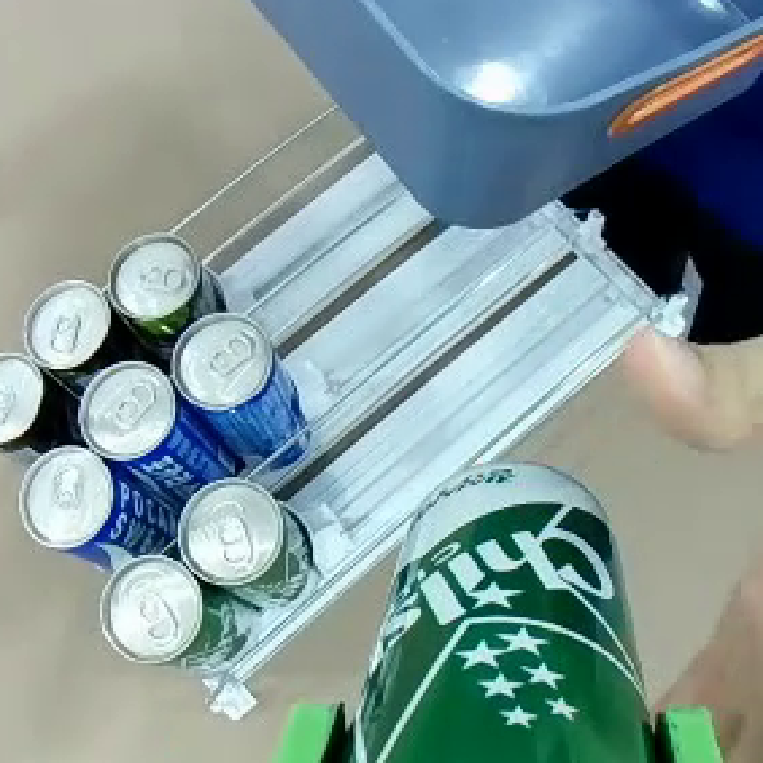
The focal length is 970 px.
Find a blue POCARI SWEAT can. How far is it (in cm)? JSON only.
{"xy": [138, 424], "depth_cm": 46.0}
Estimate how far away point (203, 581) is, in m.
0.484
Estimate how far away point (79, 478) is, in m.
0.452
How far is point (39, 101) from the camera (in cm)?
66.2
